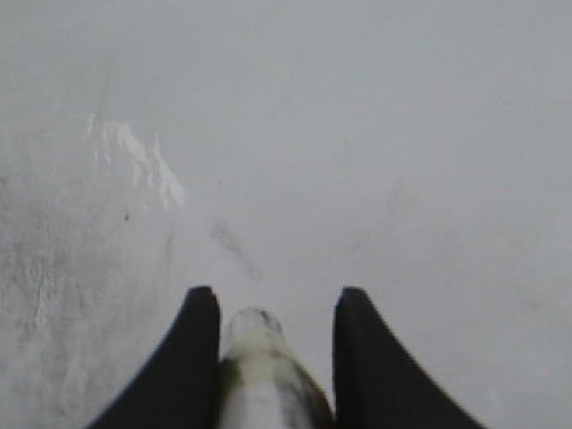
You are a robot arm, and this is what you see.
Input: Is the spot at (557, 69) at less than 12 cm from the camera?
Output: No
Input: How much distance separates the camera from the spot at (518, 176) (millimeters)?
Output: Somewhere near 231 mm.
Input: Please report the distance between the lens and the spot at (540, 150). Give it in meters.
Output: Roughly 0.231 m from the viewpoint.
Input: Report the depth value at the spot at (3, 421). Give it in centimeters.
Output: The camera is 25.6 cm from the spot at (3, 421).
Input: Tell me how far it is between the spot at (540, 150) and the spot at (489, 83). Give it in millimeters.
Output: Around 32 mm, point to point.
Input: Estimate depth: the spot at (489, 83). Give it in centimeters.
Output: Estimated at 24.2 cm.
